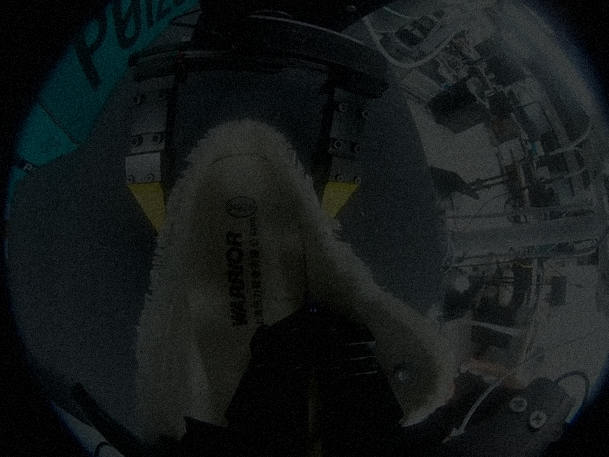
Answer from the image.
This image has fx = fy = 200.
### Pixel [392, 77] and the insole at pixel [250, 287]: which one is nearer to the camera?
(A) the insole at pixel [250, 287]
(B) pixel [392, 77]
A

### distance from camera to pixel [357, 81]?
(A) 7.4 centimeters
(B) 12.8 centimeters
A

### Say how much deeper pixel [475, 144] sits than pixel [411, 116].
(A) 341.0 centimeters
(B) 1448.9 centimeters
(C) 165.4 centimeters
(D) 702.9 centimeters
C

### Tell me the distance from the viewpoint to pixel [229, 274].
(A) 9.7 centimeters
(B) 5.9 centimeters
A

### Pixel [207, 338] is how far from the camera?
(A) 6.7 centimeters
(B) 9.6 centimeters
B

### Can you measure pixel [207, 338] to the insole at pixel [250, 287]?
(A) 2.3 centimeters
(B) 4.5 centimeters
B

